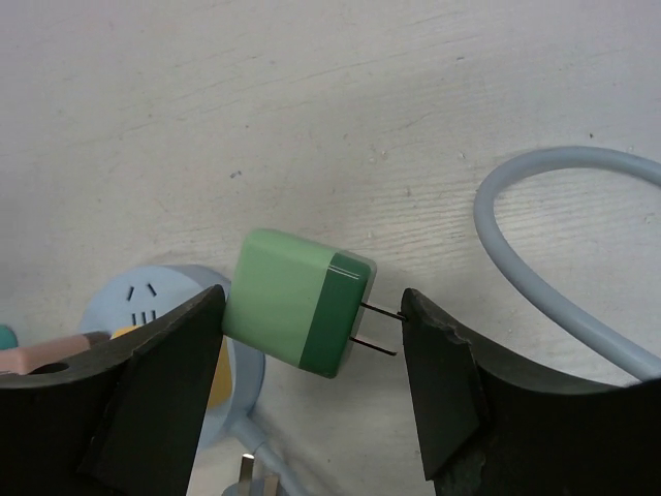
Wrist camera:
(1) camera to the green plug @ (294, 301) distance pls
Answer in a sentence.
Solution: The estimated depth of the green plug @ (294, 301) from the camera is 0.129 meters.
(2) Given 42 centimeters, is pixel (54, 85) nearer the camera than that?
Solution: yes
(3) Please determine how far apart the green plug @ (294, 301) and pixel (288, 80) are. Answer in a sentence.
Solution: The real-world distance between the green plug @ (294, 301) and pixel (288, 80) is approximately 0.141 meters.
